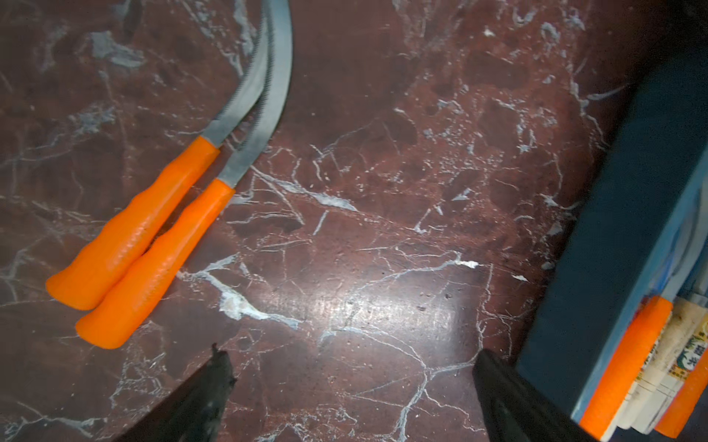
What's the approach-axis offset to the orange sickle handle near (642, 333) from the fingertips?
For the fingertips to be even with the orange sickle handle near (642, 333), the arm must advance 7.8 cm.
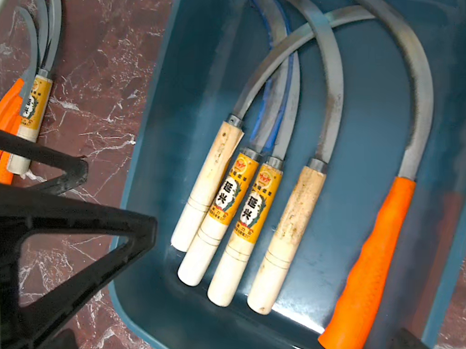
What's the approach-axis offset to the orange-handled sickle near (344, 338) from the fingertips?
For the fingertips to be even with the orange-handled sickle near (344, 338), the arm must advance 10.4 cm.
